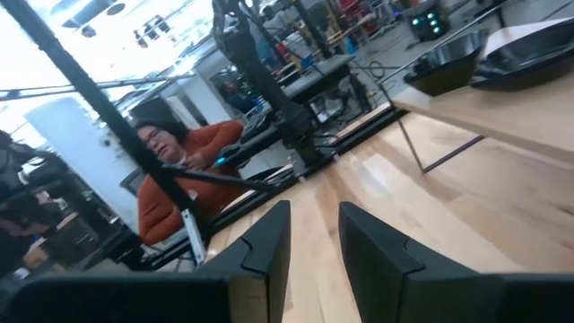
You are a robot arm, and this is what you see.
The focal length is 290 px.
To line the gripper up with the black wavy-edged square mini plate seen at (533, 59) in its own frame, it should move 21.7 centimeters right and 5.1 centimeters up.
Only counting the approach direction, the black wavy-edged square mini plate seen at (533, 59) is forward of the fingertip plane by 19.0 centimeters.
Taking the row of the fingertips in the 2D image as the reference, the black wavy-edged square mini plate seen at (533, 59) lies above it.
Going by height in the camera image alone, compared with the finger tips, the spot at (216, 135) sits higher.
